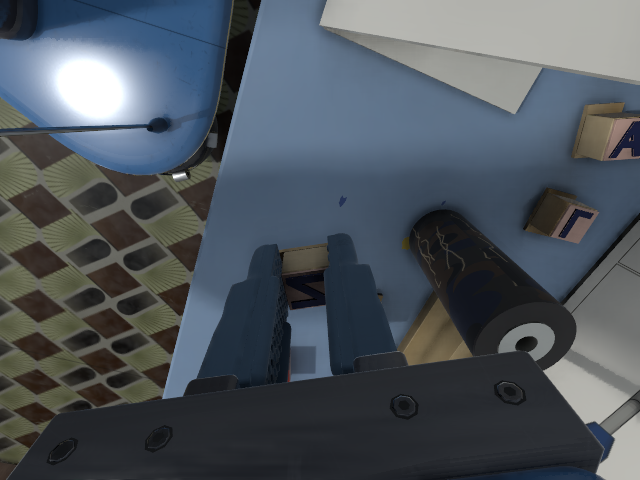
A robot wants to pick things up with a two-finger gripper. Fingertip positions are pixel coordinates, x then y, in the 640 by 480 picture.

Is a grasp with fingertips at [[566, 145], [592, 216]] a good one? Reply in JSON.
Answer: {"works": false, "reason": "slips"}

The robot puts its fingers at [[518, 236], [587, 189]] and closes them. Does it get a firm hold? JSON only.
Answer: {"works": false, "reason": "blocked"}

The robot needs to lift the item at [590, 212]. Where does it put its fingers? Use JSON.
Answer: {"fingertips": [[540, 183], [562, 241]]}

